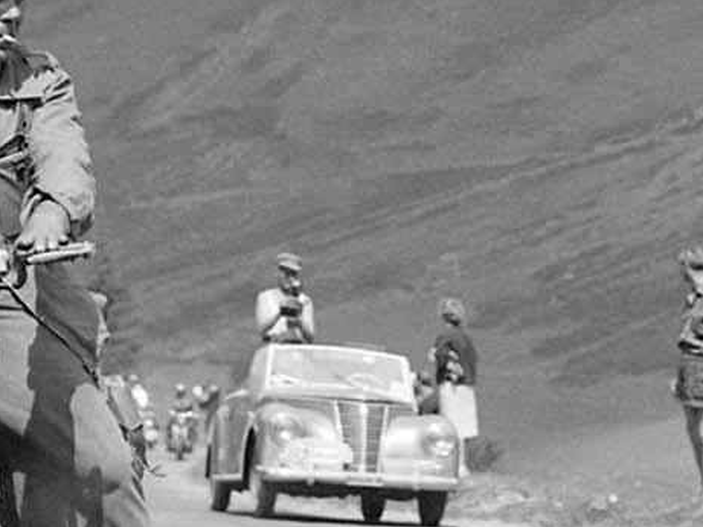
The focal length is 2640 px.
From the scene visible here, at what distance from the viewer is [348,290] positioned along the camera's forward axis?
221ft

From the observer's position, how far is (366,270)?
69.4 metres

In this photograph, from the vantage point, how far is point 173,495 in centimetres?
2841

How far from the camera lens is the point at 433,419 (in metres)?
22.7

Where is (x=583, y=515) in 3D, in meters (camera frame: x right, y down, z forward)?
(1.93, 2.11, 21.93)

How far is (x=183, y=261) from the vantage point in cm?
7944

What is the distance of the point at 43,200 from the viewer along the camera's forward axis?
6.22 m

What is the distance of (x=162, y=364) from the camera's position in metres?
66.4

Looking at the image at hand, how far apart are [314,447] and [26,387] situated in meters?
15.9

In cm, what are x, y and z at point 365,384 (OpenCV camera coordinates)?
(12, 106, 2312)

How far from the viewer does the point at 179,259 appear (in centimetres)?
7995

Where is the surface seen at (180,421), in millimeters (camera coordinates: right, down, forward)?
(-3185, 2963, 49746)

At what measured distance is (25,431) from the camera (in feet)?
21.6

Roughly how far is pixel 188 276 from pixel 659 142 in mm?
14549
